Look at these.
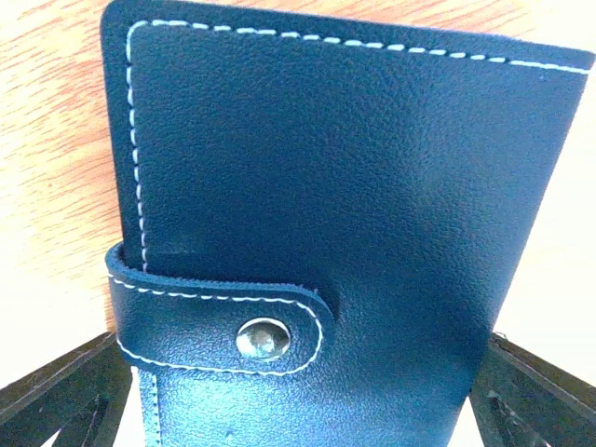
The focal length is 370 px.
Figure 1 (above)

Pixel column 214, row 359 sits 69 millimeters from the camera.
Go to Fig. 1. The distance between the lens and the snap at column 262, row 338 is 67 millimeters.
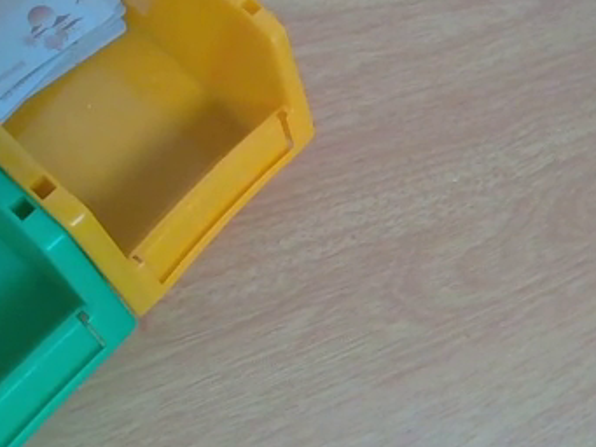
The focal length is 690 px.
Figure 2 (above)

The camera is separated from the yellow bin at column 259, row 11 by 279 millimeters.
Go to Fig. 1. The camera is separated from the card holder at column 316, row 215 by 63 millimeters.
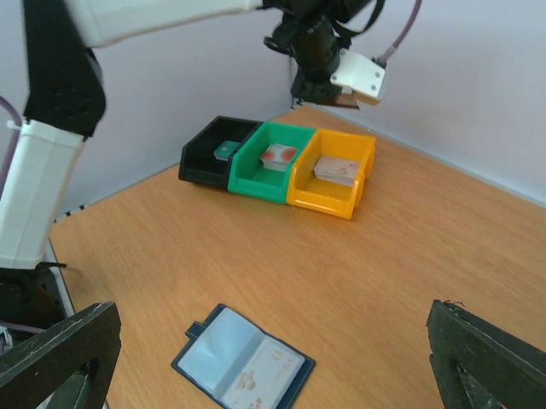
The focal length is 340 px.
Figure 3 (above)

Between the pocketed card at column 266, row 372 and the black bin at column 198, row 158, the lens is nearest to the pocketed card.
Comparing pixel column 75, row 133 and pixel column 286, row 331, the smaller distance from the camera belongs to pixel column 75, row 133.
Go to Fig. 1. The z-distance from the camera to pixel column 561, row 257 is 91 millimeters.
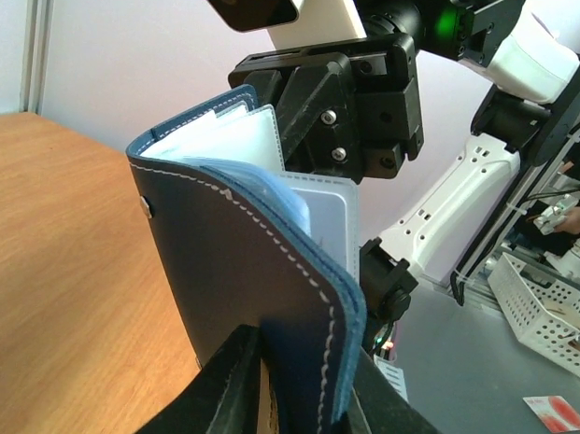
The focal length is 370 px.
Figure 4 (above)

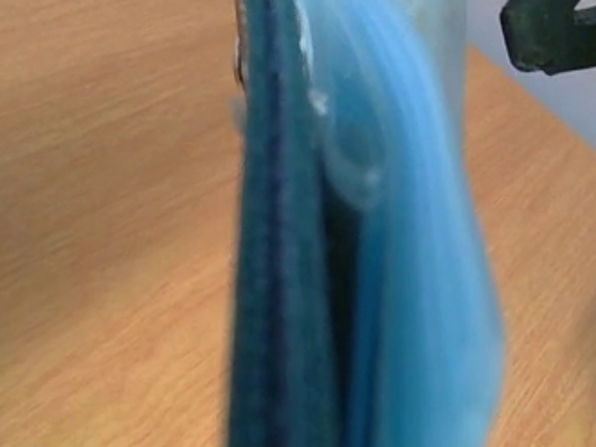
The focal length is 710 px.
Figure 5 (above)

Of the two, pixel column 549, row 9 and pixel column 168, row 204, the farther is pixel column 168, row 204.
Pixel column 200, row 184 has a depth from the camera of 479 millimeters.
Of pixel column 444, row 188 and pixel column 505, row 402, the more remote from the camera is pixel column 505, row 402.
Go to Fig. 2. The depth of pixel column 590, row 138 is 410 millimeters.
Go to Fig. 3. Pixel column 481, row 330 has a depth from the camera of 73 millimeters.
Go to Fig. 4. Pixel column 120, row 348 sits 379 millimeters from the camera.
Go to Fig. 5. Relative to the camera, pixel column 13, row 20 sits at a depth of 511 millimeters.
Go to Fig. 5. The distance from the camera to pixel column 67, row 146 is 456 millimeters.
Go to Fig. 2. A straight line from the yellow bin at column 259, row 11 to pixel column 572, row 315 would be 238 millimeters long.
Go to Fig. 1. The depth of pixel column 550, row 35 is 70 millimeters.
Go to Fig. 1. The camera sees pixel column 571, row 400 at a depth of 59 millimeters.
